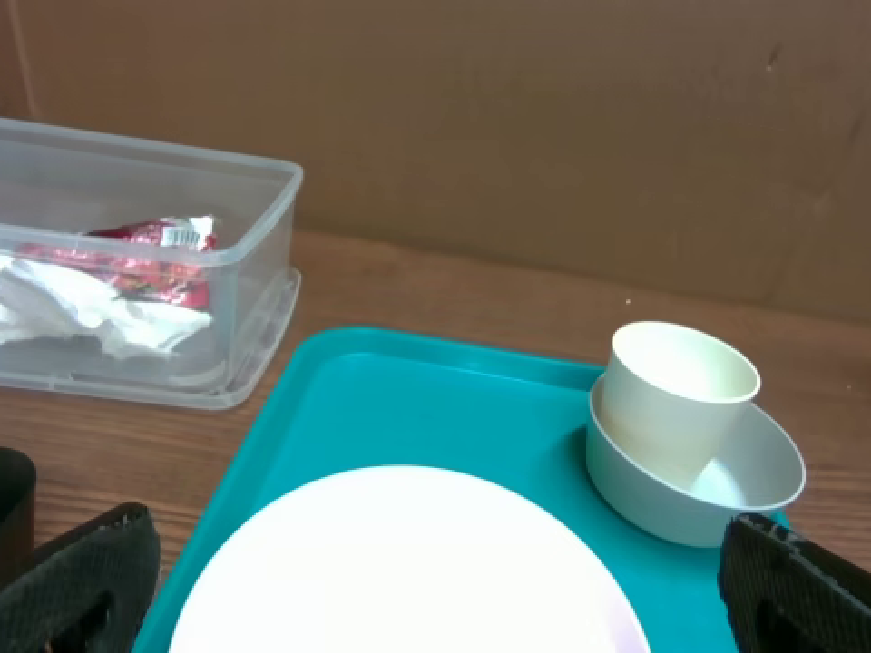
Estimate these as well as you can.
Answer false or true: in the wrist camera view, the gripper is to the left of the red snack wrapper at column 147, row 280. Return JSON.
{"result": "false"}
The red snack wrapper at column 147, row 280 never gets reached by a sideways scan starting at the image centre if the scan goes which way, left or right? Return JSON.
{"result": "right"}
